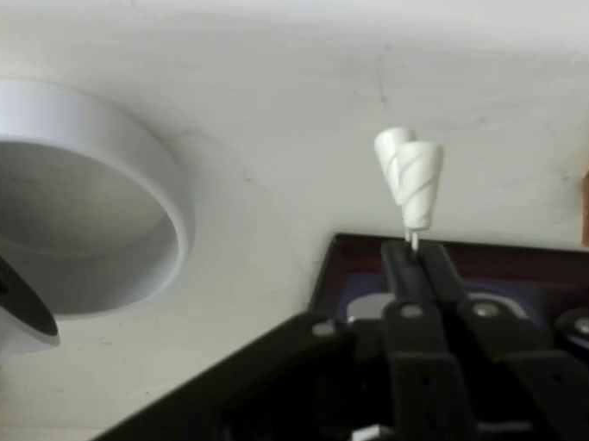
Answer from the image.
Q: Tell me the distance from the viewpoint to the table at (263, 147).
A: 20.5 centimetres
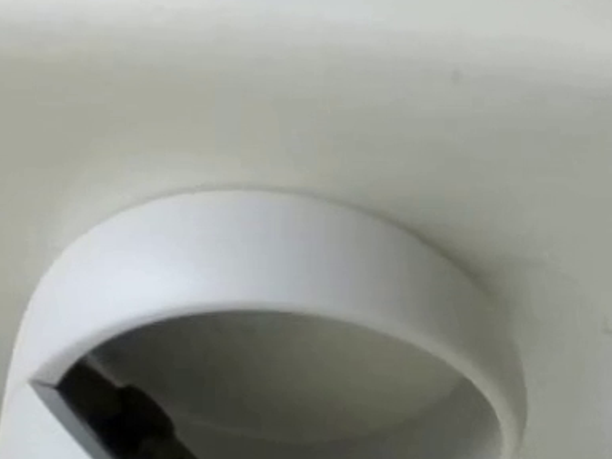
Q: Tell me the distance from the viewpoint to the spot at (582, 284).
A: 21.9 centimetres
